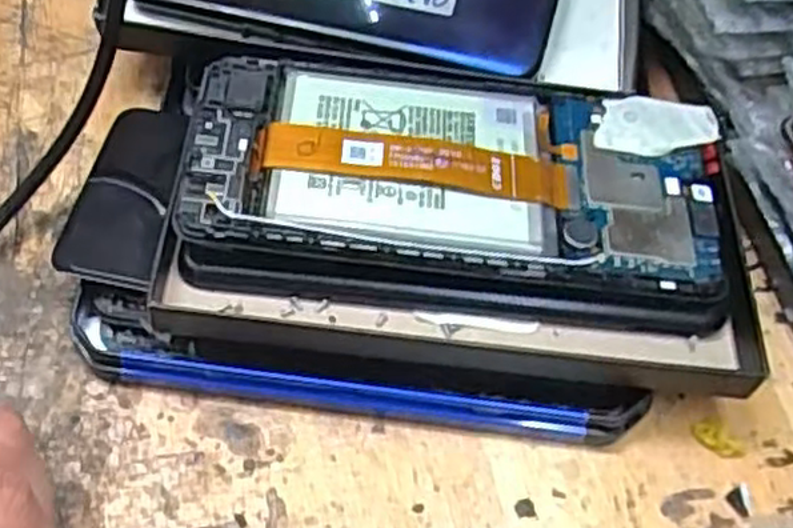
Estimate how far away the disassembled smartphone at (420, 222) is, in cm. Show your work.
Opposite edges: (177, 168), (724, 229)
Physical span across the line of sight ≈ 16.6 cm
Apparent span = √((724 − 177)² + (229 − 168)²) = 550 px
Focal length ≈ 900 px
Distance = focal length × physical span / apparent span = 900 × 16.6 / 550 = 27.2 cm
